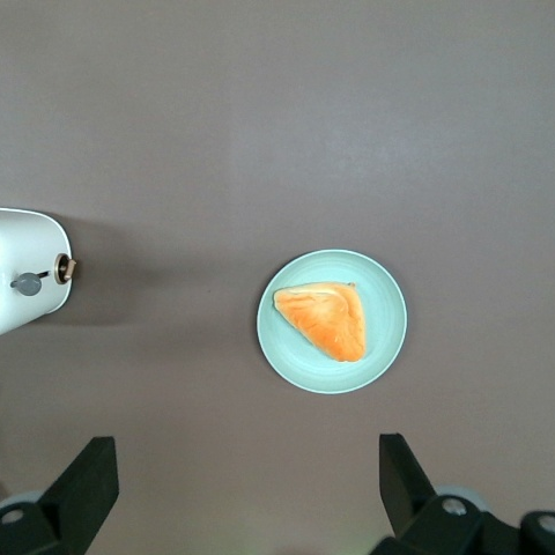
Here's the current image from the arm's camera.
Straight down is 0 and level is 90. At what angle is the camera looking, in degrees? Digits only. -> 10
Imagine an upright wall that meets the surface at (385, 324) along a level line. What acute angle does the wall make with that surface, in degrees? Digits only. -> 81
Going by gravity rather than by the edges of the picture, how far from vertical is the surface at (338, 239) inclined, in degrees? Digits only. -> 90
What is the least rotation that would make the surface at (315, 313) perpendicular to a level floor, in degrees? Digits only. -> 77
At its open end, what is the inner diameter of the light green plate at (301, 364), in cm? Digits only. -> 17.9
